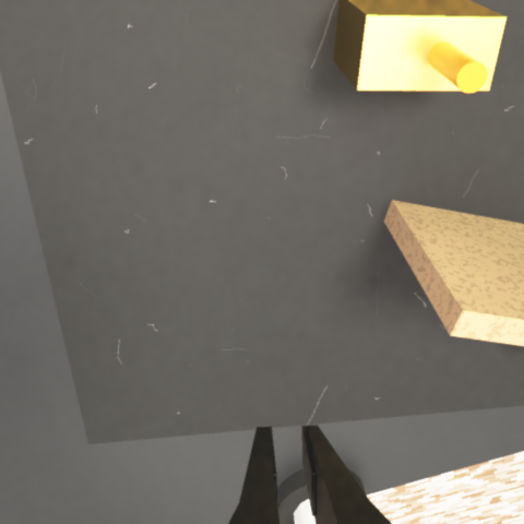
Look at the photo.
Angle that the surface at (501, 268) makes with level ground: 90°
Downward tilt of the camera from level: 58°
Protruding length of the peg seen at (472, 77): 4 cm
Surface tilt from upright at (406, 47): 90°
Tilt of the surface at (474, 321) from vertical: 90°
